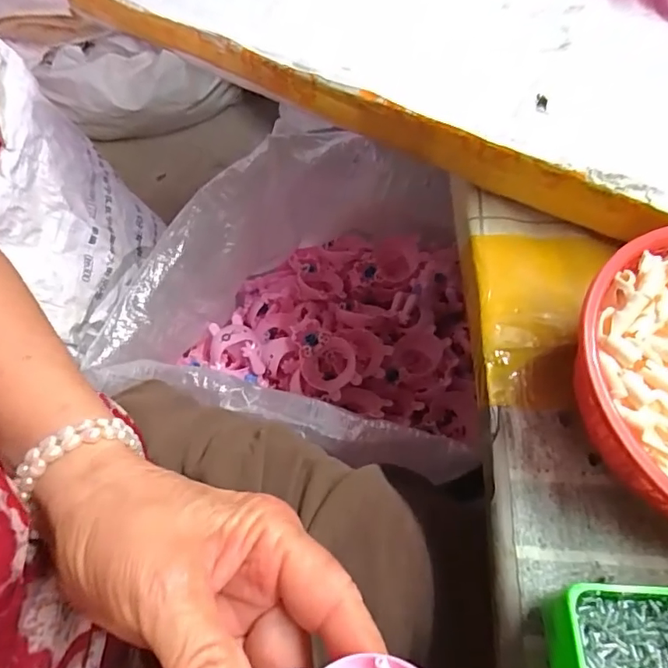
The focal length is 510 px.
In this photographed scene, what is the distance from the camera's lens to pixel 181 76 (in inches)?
45.71

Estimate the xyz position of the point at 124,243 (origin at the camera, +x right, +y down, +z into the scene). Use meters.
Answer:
(-0.227, -0.098, 0.549)

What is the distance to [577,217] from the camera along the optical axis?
0.27 m

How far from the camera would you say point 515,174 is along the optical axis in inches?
10.73

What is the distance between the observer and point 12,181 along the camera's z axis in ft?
1.44

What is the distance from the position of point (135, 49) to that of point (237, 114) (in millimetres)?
270

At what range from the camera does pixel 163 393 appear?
0.39 meters

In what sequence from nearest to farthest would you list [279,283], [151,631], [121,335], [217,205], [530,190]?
[151,631]
[530,190]
[121,335]
[217,205]
[279,283]

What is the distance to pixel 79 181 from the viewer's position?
1.682ft

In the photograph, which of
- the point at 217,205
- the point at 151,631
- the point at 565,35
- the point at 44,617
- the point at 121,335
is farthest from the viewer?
the point at 217,205

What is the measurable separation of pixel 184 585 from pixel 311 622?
0.149ft

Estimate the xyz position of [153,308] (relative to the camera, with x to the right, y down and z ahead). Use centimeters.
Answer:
(-17.1, -2.4, 47.8)

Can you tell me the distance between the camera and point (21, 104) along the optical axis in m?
0.46

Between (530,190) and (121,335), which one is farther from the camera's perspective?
(121,335)

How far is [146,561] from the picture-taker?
0.532 ft

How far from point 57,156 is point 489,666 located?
533mm

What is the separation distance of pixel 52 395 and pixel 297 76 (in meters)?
0.22

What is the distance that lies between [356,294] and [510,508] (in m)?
0.49

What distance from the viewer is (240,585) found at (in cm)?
18.6

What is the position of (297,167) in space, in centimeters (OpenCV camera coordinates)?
(-3.9, -18.1, 55.0)

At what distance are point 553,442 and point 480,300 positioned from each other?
0.08 metres

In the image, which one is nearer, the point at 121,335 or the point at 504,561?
the point at 504,561

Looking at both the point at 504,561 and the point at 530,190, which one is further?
the point at 530,190
